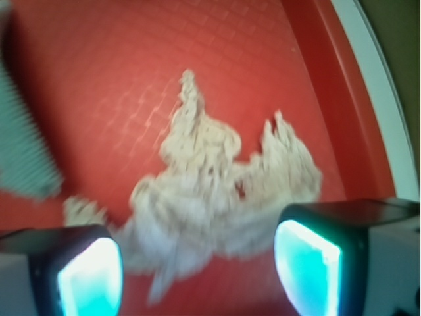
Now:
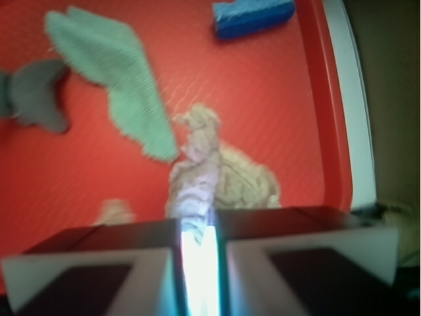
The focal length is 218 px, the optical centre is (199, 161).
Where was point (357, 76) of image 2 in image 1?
[364, 19]
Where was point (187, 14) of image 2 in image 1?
out of view
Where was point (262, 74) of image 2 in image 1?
[206, 20]
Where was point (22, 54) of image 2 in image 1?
out of view
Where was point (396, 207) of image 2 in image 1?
out of view
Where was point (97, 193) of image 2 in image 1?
out of view
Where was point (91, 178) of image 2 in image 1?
out of view
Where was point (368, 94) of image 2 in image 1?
[387, 45]
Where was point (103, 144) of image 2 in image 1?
out of view
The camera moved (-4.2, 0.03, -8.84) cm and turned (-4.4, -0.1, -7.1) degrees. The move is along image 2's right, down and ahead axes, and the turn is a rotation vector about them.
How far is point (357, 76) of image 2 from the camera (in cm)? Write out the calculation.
Same point in image 1: (364, 19)
Lens distortion: too large to triangulate
Depth ≈ 20.4 cm
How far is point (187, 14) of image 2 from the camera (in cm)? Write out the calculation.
Same point in image 1: out of view, so can't triangulate
Depth ≈ 17.7 cm
